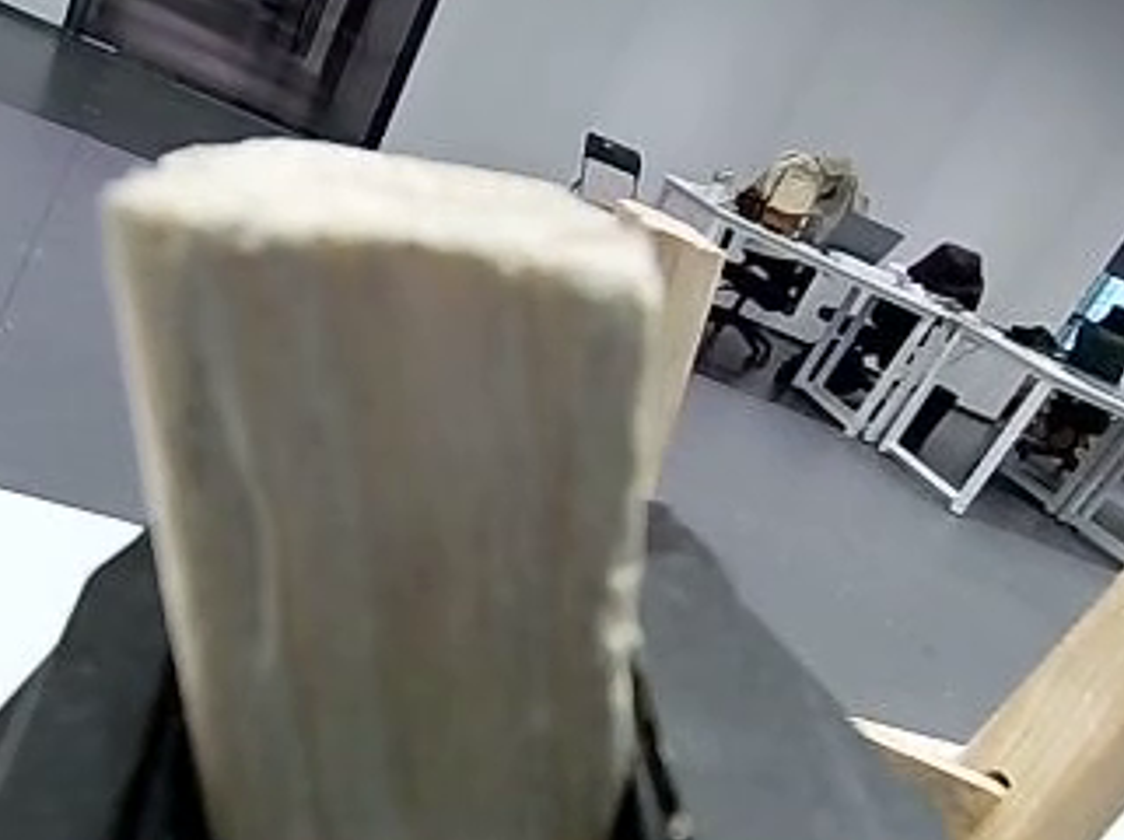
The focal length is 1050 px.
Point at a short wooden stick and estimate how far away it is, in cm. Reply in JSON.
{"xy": [390, 355], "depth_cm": 5.4}
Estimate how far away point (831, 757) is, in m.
0.061
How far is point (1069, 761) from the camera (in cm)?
28.9
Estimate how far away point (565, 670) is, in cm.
5.9
